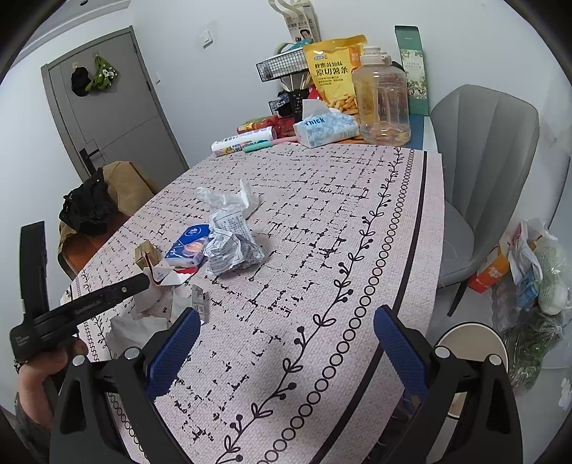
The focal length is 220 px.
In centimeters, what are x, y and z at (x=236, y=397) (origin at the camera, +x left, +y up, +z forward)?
(4.1, -12.6, 14.6)

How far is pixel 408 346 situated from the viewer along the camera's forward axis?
0.072 meters

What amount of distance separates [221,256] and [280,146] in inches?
16.09

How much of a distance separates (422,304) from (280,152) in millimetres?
455

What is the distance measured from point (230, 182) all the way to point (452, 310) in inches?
38.63

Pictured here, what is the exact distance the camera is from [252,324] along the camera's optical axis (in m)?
0.195

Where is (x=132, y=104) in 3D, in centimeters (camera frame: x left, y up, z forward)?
(124.7, 114.9, 117.7)

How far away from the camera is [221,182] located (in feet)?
1.507

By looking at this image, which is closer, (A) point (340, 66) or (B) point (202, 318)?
(B) point (202, 318)

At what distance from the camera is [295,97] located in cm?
71.5

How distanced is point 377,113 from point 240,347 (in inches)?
19.02

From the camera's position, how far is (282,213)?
311 millimetres

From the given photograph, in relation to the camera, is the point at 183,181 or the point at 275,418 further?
the point at 183,181

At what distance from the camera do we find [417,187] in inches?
11.08

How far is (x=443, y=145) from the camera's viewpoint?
56.9 centimetres

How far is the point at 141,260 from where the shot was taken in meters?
0.287

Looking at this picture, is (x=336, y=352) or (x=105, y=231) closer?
(x=336, y=352)

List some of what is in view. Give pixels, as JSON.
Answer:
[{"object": "round bin", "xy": [472, 343]}]
